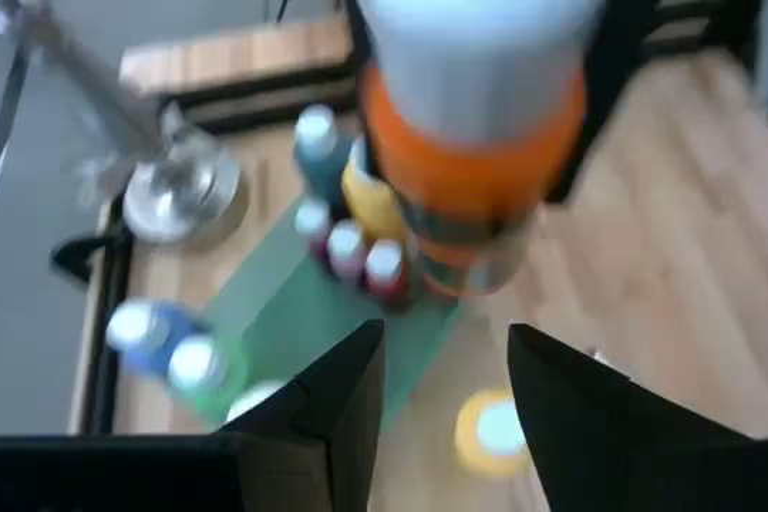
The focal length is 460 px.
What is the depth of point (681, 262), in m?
0.45
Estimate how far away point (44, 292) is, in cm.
144.2
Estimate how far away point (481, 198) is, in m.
0.07
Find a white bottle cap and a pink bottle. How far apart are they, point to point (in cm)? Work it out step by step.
White bottle cap: at (196, 367), depth ≈ 27.1 cm
Pink bottle: at (346, 239), depth ≈ 37.2 cm
Gap in the image plane ≈ 11.0 cm
Depth gap = 37.2 - 27.1 = 10.1 cm
Distance = √(gap in the image plane² + depth gap²) = √(11.0² + 10.1²) = 14.9 cm
